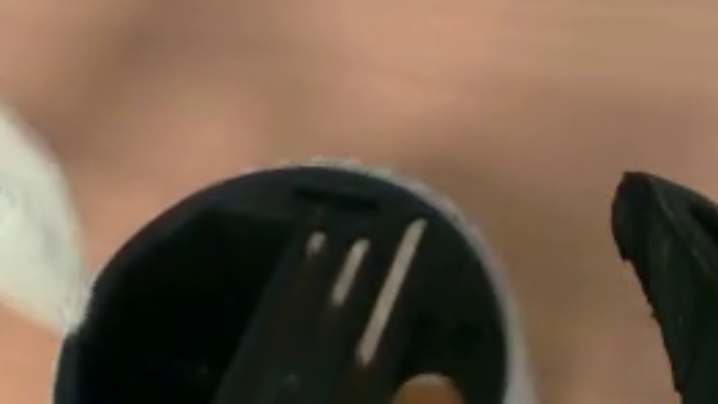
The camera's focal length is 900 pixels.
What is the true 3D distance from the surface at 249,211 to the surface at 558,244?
24.5 centimeters or so.
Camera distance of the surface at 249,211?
30.0 centimeters from the camera.
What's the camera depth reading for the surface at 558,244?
Looks like 49.9 centimeters.
